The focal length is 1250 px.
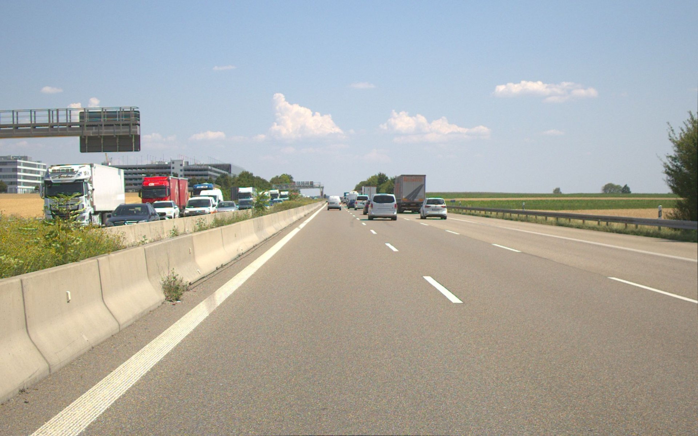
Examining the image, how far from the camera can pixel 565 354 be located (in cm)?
1228

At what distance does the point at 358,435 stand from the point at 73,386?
2966 mm

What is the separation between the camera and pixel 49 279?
36.5ft

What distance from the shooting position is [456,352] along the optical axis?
12327 millimetres

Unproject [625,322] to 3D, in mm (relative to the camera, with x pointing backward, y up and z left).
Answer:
(-15544, -1348, -3473)

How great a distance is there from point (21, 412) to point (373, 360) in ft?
12.7

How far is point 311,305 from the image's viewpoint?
17.7 meters

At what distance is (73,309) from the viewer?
11.9 metres

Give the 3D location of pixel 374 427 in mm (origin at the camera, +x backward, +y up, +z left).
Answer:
(-8300, -1418, -183)

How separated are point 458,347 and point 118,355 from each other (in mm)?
3419

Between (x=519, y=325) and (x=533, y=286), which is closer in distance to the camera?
(x=519, y=325)

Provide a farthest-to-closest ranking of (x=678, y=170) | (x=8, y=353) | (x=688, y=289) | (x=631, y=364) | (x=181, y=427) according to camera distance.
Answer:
(x=678, y=170) → (x=688, y=289) → (x=631, y=364) → (x=8, y=353) → (x=181, y=427)

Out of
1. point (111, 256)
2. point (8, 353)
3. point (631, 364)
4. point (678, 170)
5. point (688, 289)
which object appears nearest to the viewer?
point (8, 353)

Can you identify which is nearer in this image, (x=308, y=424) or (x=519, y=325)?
(x=308, y=424)

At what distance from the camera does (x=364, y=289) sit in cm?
2045

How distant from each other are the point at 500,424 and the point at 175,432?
7.19ft

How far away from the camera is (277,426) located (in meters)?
8.32

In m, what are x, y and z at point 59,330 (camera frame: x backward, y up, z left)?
(-11.26, -1.05, 2.59)

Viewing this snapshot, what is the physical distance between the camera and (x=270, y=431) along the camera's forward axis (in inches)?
321

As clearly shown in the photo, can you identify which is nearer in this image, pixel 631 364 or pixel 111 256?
pixel 631 364

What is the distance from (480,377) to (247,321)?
16.9 feet

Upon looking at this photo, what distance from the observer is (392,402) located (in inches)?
366

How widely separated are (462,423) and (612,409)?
51.6 inches
